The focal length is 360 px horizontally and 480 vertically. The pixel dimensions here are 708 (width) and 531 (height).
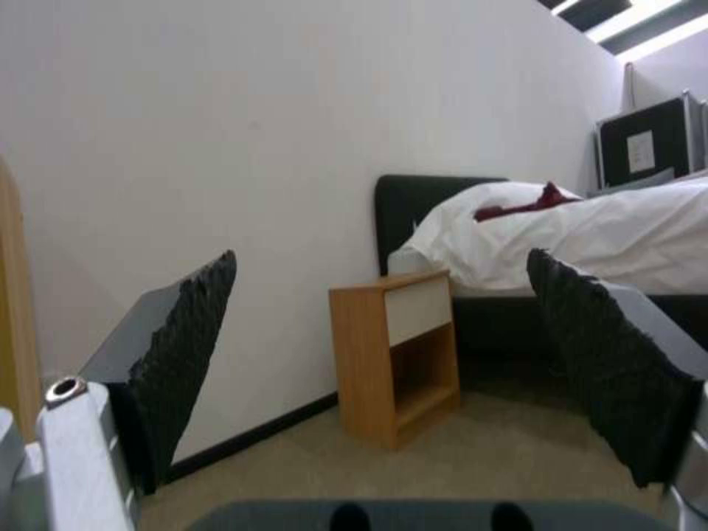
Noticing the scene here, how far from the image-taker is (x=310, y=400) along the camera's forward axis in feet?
5.169

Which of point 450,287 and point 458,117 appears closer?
point 450,287

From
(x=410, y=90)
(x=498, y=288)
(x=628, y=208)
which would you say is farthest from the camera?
(x=410, y=90)

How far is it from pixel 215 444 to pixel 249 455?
12.7cm

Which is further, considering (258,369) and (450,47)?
(450,47)

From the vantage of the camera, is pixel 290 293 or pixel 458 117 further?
pixel 458 117

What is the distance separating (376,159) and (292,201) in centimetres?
53.3

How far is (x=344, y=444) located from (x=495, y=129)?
81.29 inches

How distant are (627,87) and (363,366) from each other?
5244 mm

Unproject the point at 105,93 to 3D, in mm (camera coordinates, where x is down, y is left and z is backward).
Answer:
(-416, 809, -1159)

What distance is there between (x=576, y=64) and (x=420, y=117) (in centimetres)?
251.5

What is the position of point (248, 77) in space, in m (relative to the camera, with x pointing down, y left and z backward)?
(-0.572, 0.435, -1.465)

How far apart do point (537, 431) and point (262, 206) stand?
3.887 feet

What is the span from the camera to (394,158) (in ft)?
6.428

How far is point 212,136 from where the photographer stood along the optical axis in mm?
1364

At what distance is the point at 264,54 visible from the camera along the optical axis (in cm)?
151.4

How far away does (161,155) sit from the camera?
1253mm

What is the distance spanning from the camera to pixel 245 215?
1.431m

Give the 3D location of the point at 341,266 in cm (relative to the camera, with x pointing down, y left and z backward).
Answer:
(0.7, 6.8, -171.1)

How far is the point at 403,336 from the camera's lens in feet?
4.020

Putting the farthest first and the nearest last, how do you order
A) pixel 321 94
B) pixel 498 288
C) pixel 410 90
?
1. pixel 410 90
2. pixel 321 94
3. pixel 498 288

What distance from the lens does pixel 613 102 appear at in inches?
168.29

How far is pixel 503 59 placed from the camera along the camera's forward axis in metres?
2.702
